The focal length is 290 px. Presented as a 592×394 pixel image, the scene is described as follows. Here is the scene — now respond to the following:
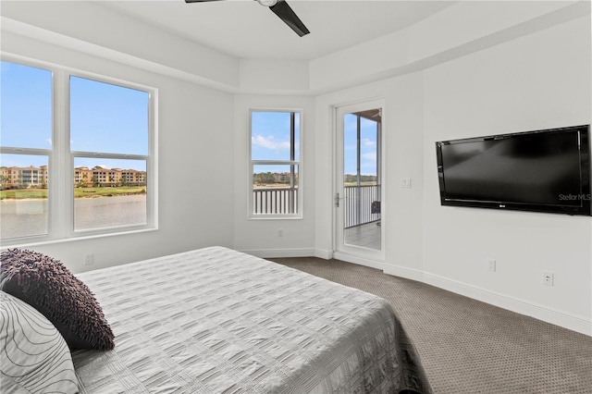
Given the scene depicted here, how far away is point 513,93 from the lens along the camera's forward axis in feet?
8.98

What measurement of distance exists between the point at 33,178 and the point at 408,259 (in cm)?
417

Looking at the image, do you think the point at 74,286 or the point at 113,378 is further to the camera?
the point at 74,286

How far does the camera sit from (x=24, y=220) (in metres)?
2.82

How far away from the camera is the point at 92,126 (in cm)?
322

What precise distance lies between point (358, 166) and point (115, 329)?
12.0ft

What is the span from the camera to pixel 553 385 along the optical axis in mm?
1751

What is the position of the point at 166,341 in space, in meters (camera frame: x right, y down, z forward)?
(-0.51, 0.57, 1.15)

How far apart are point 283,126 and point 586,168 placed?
355 cm

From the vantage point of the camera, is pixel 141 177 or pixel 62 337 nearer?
pixel 62 337

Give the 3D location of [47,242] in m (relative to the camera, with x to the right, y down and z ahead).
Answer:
(-2.42, 0.45, 2.85)

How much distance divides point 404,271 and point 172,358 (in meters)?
3.22

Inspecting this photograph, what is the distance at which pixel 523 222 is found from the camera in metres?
2.72

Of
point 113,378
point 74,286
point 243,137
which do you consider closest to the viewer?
point 113,378

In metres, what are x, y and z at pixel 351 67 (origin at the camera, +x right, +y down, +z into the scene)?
(0.73, -1.69, 3.79)

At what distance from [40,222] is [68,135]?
918mm

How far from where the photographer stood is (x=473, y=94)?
303cm

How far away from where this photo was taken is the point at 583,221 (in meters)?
2.38

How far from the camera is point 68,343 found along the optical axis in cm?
105

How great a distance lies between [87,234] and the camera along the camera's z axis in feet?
10.4

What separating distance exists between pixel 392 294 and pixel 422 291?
355 millimetres

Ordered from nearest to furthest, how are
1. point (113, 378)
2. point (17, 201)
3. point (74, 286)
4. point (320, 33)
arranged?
point (113, 378), point (74, 286), point (17, 201), point (320, 33)

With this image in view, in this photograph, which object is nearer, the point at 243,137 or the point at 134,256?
the point at 134,256
